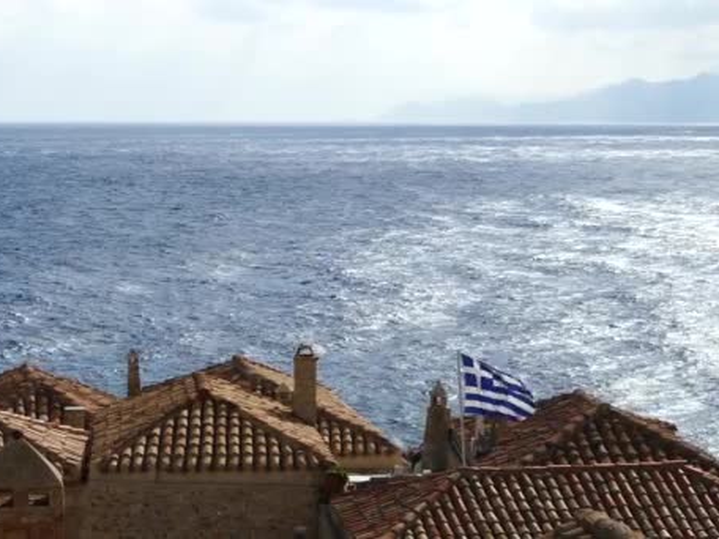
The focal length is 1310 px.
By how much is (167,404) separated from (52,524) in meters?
7.36

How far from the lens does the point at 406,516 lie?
1842cm

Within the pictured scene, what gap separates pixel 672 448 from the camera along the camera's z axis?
71.8 ft

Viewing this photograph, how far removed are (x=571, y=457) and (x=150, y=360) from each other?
118 ft

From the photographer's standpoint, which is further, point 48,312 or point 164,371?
point 48,312

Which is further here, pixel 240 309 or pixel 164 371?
pixel 240 309

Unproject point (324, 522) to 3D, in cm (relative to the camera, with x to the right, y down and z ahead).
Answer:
(-53, 378, 1962)

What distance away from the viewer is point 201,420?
69.1 ft

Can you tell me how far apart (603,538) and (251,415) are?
29.9ft

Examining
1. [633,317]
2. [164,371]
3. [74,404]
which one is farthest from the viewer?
[633,317]

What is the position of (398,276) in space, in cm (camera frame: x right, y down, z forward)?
(230, 42, 7838)

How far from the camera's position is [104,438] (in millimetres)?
20886

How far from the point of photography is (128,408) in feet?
75.7

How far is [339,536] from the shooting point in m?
19.1

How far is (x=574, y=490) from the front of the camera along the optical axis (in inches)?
757

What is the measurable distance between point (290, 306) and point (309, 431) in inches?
1808

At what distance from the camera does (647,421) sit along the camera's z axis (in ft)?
78.8

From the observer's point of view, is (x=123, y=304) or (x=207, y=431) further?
(x=123, y=304)

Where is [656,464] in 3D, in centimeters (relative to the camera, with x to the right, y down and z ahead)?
(451, 296, 2004)

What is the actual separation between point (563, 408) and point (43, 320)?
44753mm

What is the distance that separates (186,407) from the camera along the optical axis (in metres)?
21.4

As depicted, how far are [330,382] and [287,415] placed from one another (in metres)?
27.9

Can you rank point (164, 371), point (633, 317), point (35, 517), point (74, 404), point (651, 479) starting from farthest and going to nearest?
point (633, 317) → point (164, 371) → point (74, 404) → point (651, 479) → point (35, 517)
